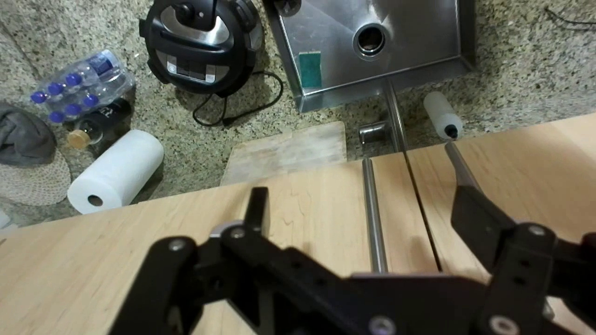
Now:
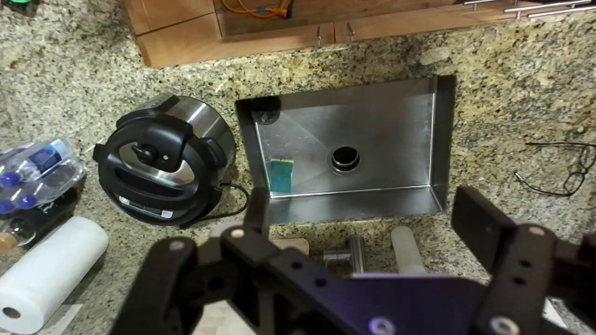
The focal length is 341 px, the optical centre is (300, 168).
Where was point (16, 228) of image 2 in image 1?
[87, 127]
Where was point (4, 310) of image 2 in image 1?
[89, 198]
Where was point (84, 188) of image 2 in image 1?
[135, 99]
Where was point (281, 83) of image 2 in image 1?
out of view
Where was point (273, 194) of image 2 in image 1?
[305, 91]
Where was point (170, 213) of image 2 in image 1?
[213, 76]
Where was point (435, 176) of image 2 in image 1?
[464, 41]
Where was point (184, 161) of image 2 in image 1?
[218, 17]
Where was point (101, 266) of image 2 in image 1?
[161, 177]
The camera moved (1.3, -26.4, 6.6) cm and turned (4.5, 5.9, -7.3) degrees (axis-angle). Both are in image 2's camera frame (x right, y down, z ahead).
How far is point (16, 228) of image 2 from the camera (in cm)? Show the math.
Same point in image 1: (87, 127)
Lens distortion: small
Without the rotation = (87, 127) rotated by (-4.5, -5.9, 7.3) degrees = (43, 121)
Parallax in y = 121 - 228 = -107 px
Pixels from centre = 121 - 168 = -47 px
Depth = (focal length × move down - pixels from centre × move ahead) / parallax = (341 × (-26.4) - (-47) × 6.6) / (-107) = (-9002.4 - (-310.2)) / (-107) = -8692.2 / (-107) = 81.2 cm
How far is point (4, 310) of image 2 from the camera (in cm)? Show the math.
Same point in image 1: (89, 198)
Lens distortion: small
Without the rotation = (89, 198) rotated by (-4.5, -5.9, 7.3) degrees = (31, 197)
Parallax in y = 197 - 310 = -113 px
Pixels from centre = 197 - 168 = 29 px
Depth = (focal length × move down - pixels from centre × move ahead) / parallax = (341 × (-26.4) - 29 × 6.6) / (-113) = (-9002.4 - 191.4) / (-113) = -9193.8 / (-113) = 81.4 cm
